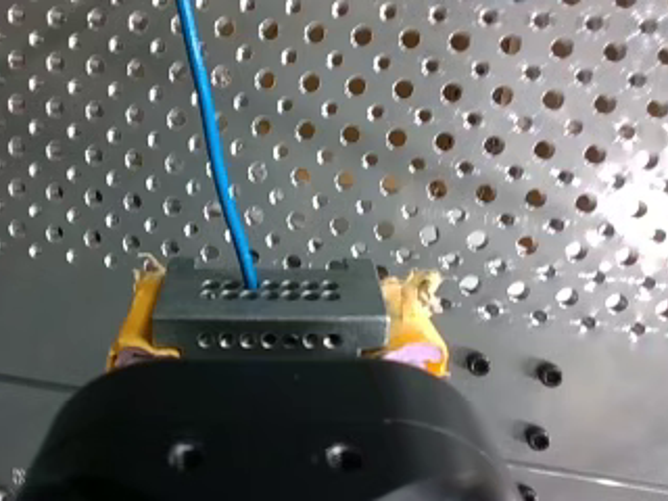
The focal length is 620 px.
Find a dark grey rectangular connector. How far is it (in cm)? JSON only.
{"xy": [314, 312], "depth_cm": 11.1}
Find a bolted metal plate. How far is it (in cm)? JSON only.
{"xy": [466, 138], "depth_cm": 26.6}
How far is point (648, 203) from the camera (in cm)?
25.7
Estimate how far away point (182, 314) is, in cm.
11.1
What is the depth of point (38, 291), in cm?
31.9
